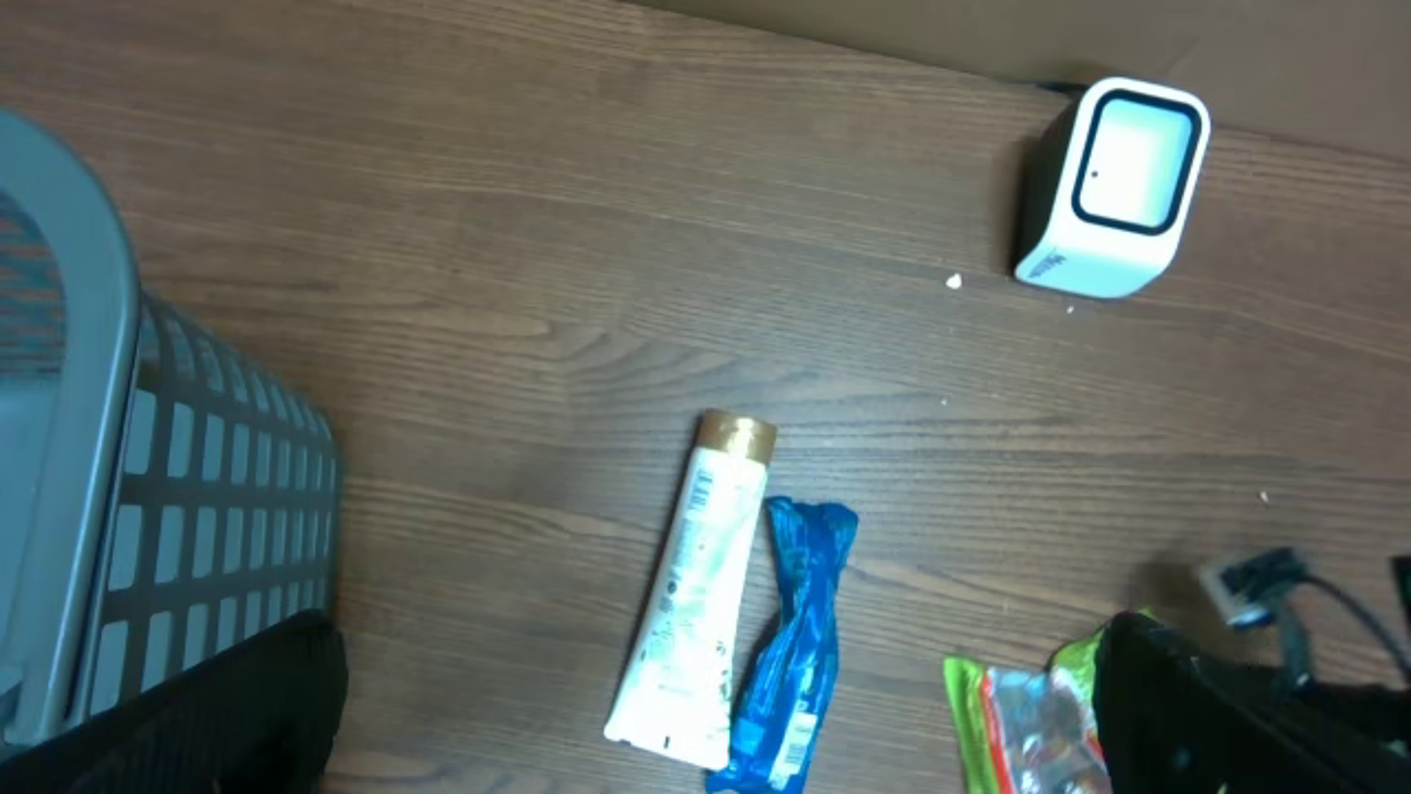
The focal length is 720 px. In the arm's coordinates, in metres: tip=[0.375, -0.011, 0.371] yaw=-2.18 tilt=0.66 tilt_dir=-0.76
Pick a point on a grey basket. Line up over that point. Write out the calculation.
Grey basket: at (173, 466)
Going straight down, the gripper lands at: (639, 561)
Gap right in the image ≈ -0.166 m
Gap up in the image ≈ 0.038 m
Image right, in the arm's axes = (cos(yaw), sin(yaw)) = (cos(-2.18), sin(-2.18)) = (-0.572, -0.820)
Image up, in the arm's axes = (-sin(yaw), cos(yaw)) = (0.820, -0.572)
Move = gap right × image right + gap up × image up = -0.166 × (-0.572, -0.820) + 0.038 × (0.820, -0.572) = (0.126, 0.114) m
Target = tip + move = (0.375, -0.011) + (0.126, 0.114) = (0.501, 0.103) m
Distance to move = √(0.126² + 0.114²) = 0.170 m
Lined up to begin with (within 0.02 m)? 0.170 ≥ 0.02, so no
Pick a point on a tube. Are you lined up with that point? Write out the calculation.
Tube: at (669, 717)
Going straight down, the gripper lands at: (639, 561)
Gap right in the image ≈ 0.019 m
Gap up in the image ≈ -0.093 m
Image right, in the arm's axes = (cos(yaw), sin(yaw)) = (cos(-2.18), sin(-2.18)) = (-0.572, -0.820)
Image up, in the arm's axes = (-sin(yaw), cos(yaw)) = (0.820, -0.572)
Move = gap right × image right + gap up × image up = 0.019 × (-0.572, -0.820) + (-0.093) × (0.820, -0.572) = (-0.087, 0.038) m
Target = tip + move = (0.375, -0.011) + (-0.087, 0.038) = (0.288, 0.027) m
Distance to move = √((-0.087)² + 0.038²) = 0.095 m
Lined up (within 0.02 m)? 0.095 ≥ 0.02, so no
